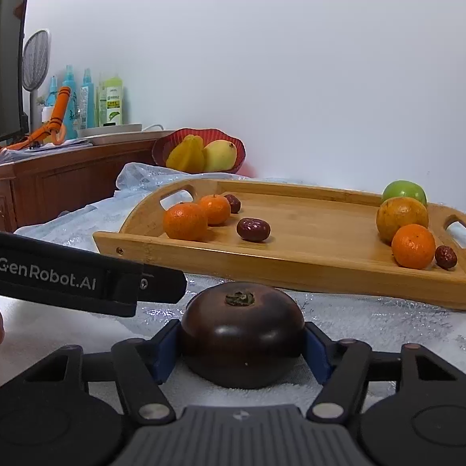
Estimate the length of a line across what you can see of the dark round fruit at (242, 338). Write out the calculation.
Actual span ≈ 4.8 cm
Edge pixels: (238, 388), (247, 282)
Span in pixels = √((247 - 238)² + (388 - 282)²) = 106 px
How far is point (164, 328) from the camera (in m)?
0.126
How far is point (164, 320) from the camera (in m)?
0.187
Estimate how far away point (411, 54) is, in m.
0.526
